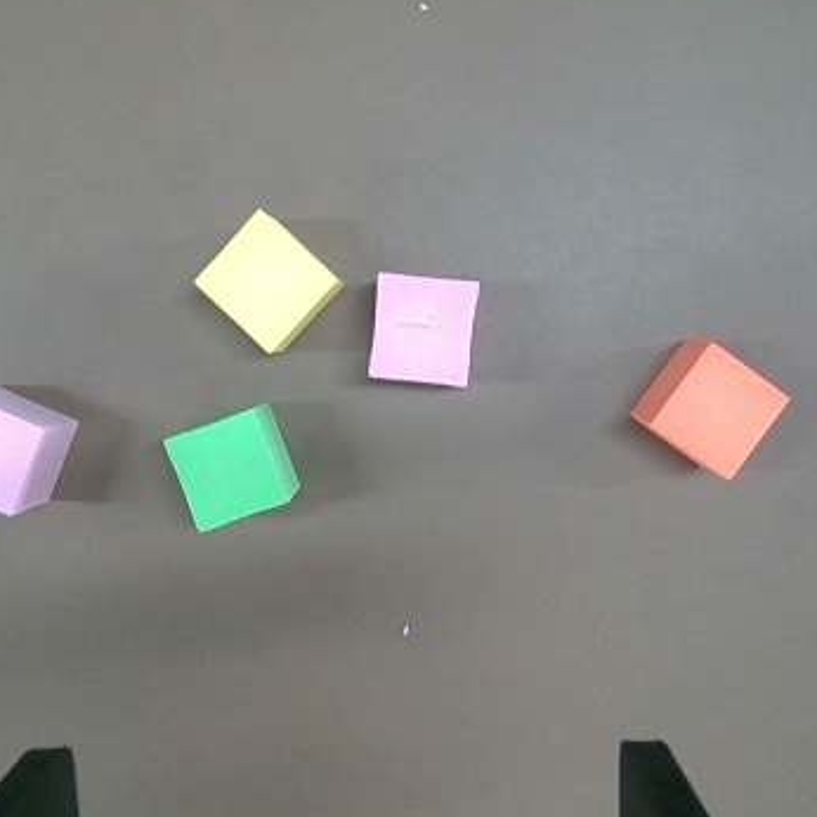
How far must I translate sideways so my jaws align with the pale pink block located at x=421, y=329?
Answer:
Right by 21 millimeters.
How far apart sideways are the gripper tips and the green block located at x=232, y=463, and in what direction?
Answer:
Left by 93 millimeters.
After going 200 millimeters forward, am I still short of the pale pink block located at x=421, y=329? Return a boolean.
Answer:
True
How much up-down offset separates the pale pink block located at x=421, y=329 from the TCP's approach line in the tool frame?
Answer:
Up by 73 millimeters.
Forward gap along the approach axis between gripper tips and the green block located at x=232, y=463?
Answer:
~392 millimeters.
